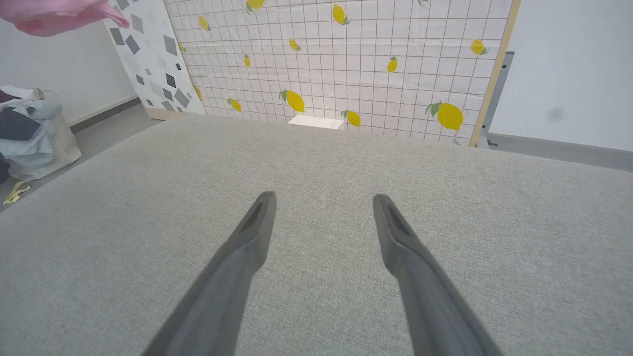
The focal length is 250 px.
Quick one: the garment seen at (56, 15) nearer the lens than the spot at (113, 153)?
Yes.

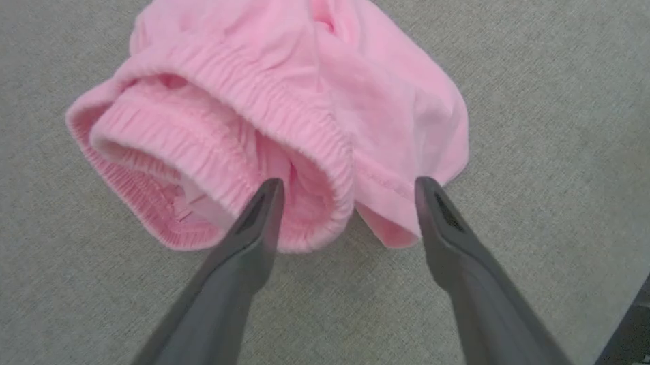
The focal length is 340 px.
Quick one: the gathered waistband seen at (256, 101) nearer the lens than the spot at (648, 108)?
Yes.

